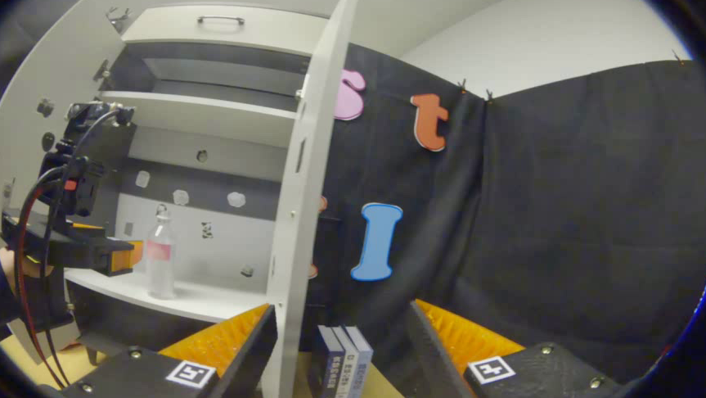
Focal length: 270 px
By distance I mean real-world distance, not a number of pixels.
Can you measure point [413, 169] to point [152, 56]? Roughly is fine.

36 inches

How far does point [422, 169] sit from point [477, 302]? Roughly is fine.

Around 24 inches, point to point.

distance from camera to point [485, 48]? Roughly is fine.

Point [485, 48] sits about 44 inches away.

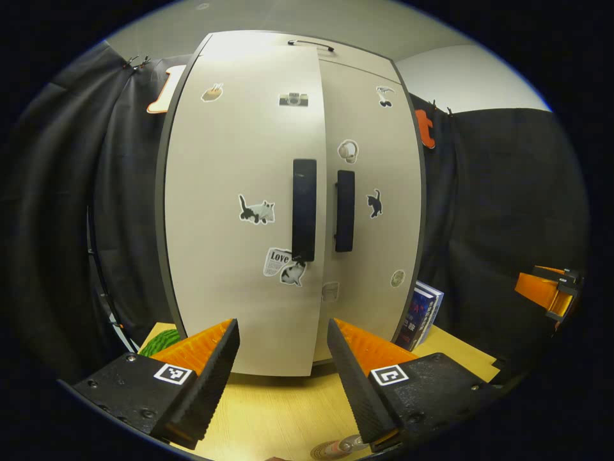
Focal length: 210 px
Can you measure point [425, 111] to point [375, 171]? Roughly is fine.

28 inches

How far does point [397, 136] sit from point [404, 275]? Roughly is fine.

Around 11 inches, point to point.

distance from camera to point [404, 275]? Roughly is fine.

Point [404, 275] sits about 14 inches away.

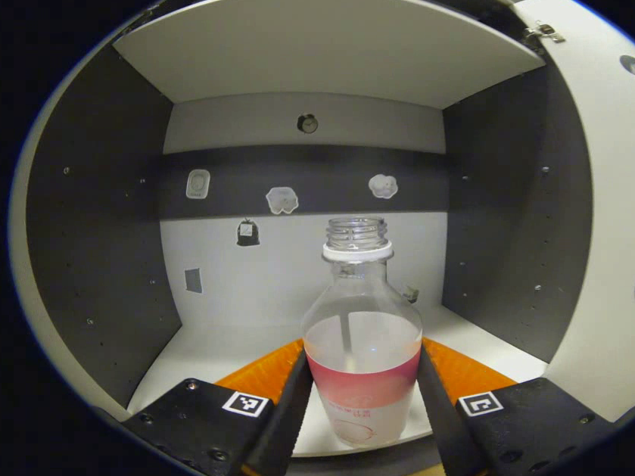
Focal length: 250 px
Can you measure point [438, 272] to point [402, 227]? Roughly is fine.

5 inches

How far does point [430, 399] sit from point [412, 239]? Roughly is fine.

Around 13 inches, point to point.

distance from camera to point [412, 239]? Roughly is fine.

Point [412, 239] sits about 15 inches away.

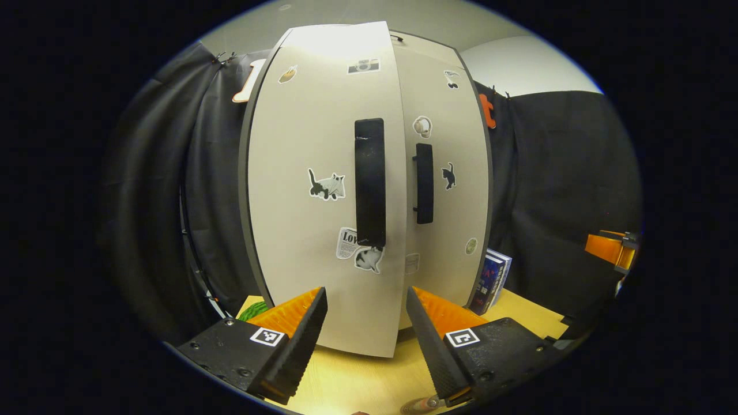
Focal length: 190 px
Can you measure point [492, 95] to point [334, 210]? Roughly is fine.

37 inches

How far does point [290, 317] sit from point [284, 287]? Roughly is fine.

Around 8 inches, point to point.

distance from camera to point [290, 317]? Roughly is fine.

Point [290, 317] sits about 4 inches away.

